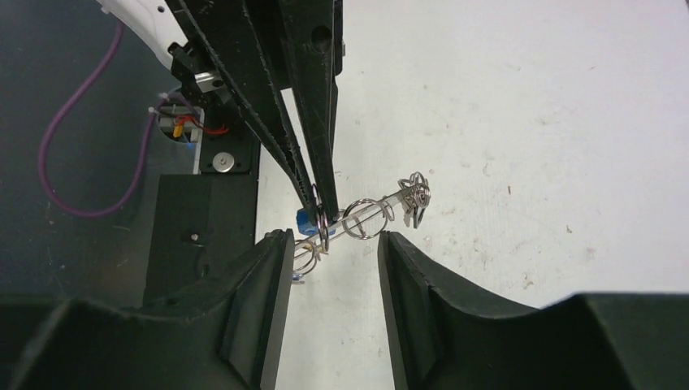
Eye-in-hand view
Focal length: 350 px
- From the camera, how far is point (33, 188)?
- ~474 mm
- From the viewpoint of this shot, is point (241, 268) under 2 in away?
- no
